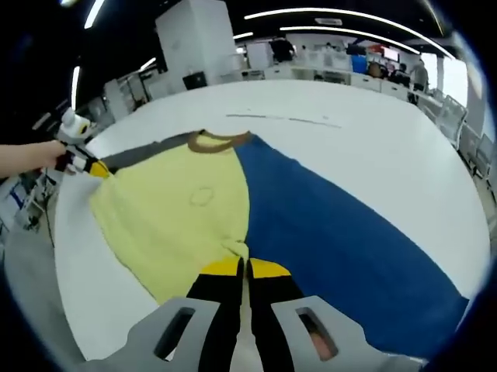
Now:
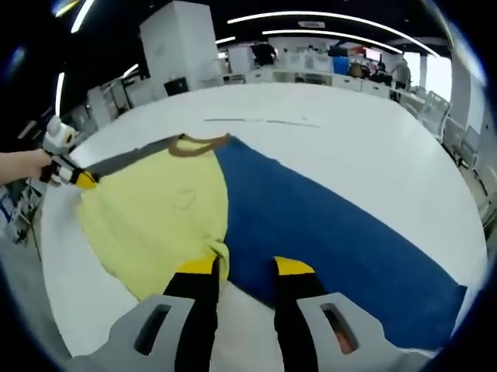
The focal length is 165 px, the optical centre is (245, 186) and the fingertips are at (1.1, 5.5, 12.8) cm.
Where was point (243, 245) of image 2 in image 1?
[262, 246]
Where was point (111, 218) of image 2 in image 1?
[126, 212]
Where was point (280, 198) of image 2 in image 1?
[300, 199]
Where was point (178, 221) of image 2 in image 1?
[197, 218]
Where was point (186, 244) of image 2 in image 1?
[204, 242]
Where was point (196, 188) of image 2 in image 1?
[215, 186]
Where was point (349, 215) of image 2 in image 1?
[364, 218]
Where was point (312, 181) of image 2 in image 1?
[332, 183]
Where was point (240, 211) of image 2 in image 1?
[261, 212]
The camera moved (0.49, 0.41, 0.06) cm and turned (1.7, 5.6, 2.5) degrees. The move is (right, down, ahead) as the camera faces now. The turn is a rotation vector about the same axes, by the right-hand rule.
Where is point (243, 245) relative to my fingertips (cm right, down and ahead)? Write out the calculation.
Match in image 1: (262, 246)
Lens distortion: small
Corrected for the turn = (262, 246) rotated by (-1.7, -5.6, -2.5) degrees = (249, 251)
Parallax in x = 249 - 243 = 6 px, too small to triangulate
Estimated depth: about 13.3 cm
Right of the camera: about -0.2 cm
Down from the camera: about 5.0 cm
Offset = (right, down, depth) - fingertips = (-0.2, 5.0, 13.3) - (1.1, 5.5, 12.8) = (-1.3, -0.5, 0.5) cm
Between the fingers? maybe
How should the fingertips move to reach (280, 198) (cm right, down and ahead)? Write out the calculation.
Match in image 1: (300, 199)
Lens distortion: small
Corrected for the turn = (300, 199) rotated by (-1.7, -5.6, -2.5) degrees = (283, 202)
Parallax in y = 202 - 198 = 4 px, too small to triangulate
Estimated depth: about 16.8 cm
Right of the camera: about 3.7 cm
Down from the camera: about 1.3 cm
Offset = (right, down, depth) - fingertips = (3.7, 1.3, 16.8) - (1.1, 5.5, 12.8) = (2.6, -4.2, 4.0) cm
Between the fingers? no
